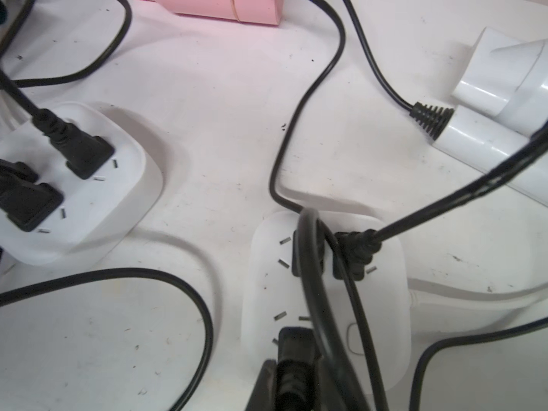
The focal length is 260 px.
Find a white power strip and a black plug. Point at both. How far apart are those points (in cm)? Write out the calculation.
White power strip: pixel (107, 203), depth ≈ 16.3 cm
Black plug: pixel (87, 150), depth ≈ 15.9 cm
Gap in the image plane ≈ 3.2 cm
Depth gap = 16.3 − 15.9 = 0.4 cm
Distance = √(gap in the image plane² + depth gap²) = √(3.2² + 0.4²) = 3.2 cm
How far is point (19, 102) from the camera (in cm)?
12.6
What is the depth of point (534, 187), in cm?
19.5
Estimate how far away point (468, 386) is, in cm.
16.5
